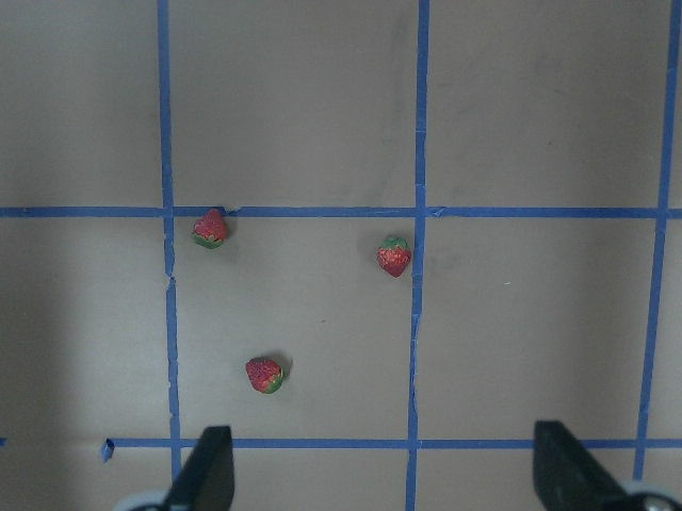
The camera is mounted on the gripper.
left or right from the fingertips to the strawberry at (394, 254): right
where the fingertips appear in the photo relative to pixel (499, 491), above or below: above
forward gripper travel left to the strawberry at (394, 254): 29.6 centimeters
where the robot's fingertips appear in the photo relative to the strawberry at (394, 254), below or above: below
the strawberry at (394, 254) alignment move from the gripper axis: right: 3.2 centimeters; up: 2.9 centimeters
